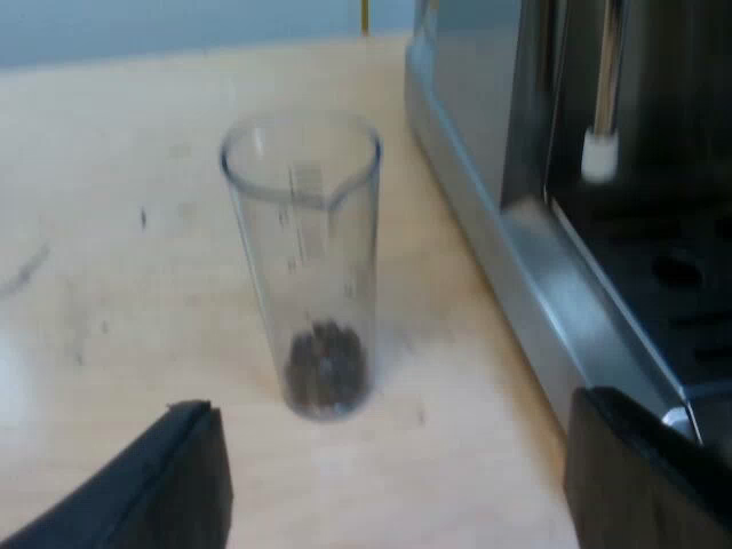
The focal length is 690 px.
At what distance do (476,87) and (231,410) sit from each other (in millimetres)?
178

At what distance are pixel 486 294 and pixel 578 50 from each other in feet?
0.408

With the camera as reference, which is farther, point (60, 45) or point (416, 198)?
point (60, 45)

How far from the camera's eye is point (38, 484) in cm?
27.0

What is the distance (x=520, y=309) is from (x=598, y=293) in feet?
0.114

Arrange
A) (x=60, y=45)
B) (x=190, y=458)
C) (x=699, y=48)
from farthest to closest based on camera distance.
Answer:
(x=60, y=45), (x=699, y=48), (x=190, y=458)

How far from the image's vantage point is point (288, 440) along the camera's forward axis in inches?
11.08

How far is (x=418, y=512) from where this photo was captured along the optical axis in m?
0.257

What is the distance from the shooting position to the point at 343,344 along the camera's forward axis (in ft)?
0.854

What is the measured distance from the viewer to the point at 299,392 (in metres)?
0.280

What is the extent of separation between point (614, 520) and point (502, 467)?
0.578ft

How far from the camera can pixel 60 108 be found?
0.486 metres

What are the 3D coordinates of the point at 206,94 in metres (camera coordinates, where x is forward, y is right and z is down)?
(0.498, -0.121, -0.142)

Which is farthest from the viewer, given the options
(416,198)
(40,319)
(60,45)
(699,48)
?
(60,45)

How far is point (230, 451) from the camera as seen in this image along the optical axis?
27.9 centimetres

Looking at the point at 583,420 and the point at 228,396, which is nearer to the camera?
the point at 583,420

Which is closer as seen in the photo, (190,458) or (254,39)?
(190,458)

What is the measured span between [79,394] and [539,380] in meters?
0.194

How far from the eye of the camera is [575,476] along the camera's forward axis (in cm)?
11.5

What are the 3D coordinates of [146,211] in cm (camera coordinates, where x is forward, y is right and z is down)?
(39.7, -13.0, -4.6)

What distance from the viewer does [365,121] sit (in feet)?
1.538

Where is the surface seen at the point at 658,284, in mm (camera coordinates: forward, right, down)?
(262, 106, -3)

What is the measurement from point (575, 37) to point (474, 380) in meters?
0.144
